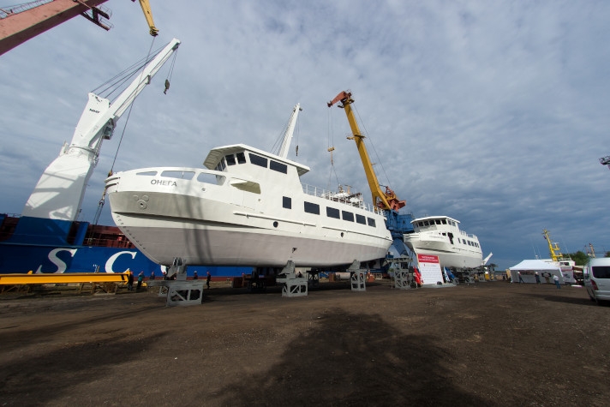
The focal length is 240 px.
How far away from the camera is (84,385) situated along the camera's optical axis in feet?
11.0

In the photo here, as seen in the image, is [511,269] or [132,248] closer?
[132,248]

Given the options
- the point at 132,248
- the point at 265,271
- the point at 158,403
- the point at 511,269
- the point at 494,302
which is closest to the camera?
the point at 158,403

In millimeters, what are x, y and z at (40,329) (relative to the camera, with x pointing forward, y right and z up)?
(6266, -6942, -3308)

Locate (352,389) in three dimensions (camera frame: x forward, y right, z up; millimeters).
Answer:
(3258, 649, -2539)

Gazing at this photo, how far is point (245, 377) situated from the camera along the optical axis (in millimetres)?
3580

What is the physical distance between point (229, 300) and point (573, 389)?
11.8 m

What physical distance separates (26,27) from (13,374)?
1426cm

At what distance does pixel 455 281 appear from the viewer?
25.0m

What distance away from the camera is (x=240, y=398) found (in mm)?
2977

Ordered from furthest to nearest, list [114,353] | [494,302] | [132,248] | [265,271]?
[132,248]
[265,271]
[494,302]
[114,353]

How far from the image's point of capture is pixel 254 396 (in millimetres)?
3047

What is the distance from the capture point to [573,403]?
2873mm

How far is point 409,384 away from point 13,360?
6.64 meters

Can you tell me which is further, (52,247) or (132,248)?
(132,248)

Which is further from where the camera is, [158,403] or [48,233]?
[48,233]

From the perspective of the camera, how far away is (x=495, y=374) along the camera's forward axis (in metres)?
3.63

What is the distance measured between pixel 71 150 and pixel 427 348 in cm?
3137

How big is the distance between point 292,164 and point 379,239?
10.7 m

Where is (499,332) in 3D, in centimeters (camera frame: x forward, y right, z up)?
(593, 482, -319)

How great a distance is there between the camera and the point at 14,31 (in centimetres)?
996

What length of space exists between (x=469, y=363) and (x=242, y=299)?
10537 mm

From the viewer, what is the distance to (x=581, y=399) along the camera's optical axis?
295 cm
